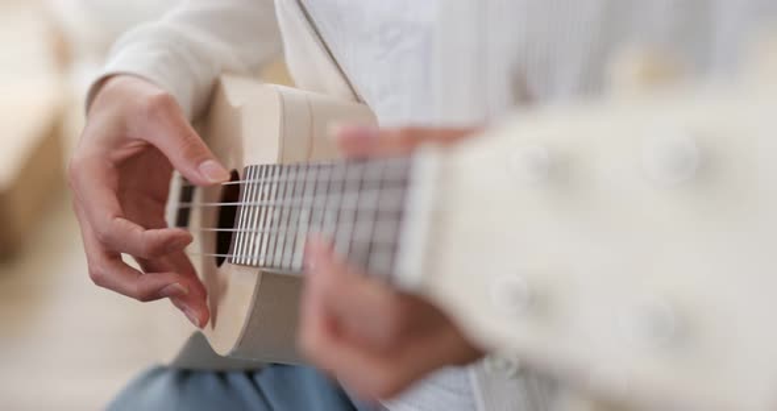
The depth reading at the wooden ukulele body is sixty-seven centimetres.
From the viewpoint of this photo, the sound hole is sixty-eight centimetres away.
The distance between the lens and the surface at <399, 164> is forty-four centimetres.
